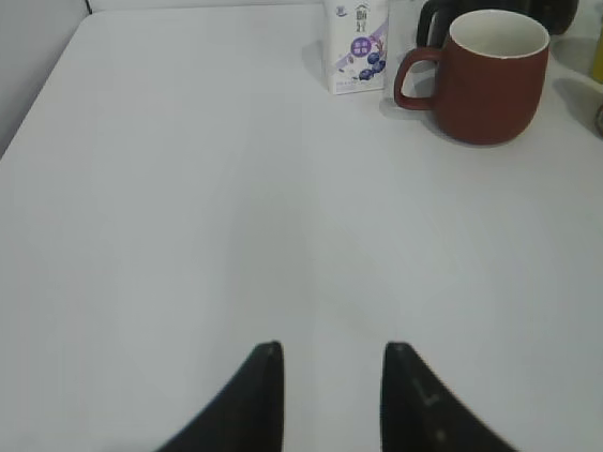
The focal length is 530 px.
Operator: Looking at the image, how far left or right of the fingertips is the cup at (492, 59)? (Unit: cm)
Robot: right: 12.2 cm
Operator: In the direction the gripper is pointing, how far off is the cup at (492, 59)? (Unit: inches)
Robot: 12.3 in
